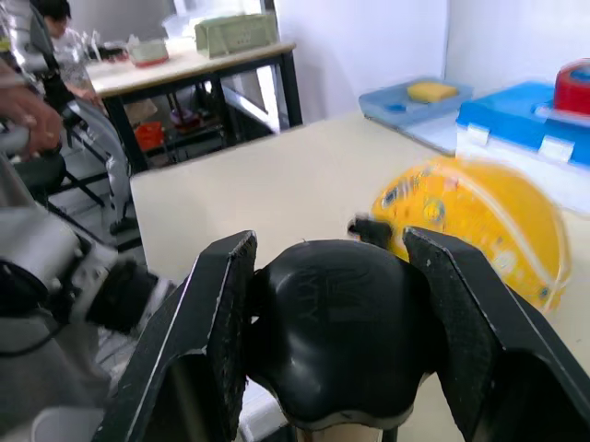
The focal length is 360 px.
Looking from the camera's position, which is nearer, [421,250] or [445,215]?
[421,250]

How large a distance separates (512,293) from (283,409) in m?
0.048

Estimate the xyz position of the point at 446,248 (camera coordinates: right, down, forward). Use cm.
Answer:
(3.3, 0.6, 7.7)

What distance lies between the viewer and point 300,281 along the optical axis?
0.079 metres

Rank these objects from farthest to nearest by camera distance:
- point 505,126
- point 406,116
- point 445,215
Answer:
point 406,116
point 505,126
point 445,215

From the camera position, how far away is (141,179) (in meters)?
0.757

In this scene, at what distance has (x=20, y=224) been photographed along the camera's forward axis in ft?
0.905

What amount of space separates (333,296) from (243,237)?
0.030 meters

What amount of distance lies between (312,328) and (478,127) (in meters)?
0.583

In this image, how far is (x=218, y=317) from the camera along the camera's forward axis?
6.5cm

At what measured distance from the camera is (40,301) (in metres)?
0.269

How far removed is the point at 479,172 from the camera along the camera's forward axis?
278 mm

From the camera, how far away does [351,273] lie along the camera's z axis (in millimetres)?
81

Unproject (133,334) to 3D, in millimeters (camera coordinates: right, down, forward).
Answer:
(-138, 99, 306)

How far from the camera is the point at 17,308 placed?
0.267m

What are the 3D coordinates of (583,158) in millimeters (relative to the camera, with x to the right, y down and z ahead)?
(356, -75, 437)

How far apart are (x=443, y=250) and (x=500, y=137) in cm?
54.1

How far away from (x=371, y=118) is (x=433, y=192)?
611 mm

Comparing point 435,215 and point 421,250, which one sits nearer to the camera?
point 421,250

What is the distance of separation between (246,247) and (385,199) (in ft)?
0.775

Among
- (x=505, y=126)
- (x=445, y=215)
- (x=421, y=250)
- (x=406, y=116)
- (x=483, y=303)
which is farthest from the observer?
(x=406, y=116)

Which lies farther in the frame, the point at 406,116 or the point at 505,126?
the point at 406,116

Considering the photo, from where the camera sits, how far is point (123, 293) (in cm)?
29.6
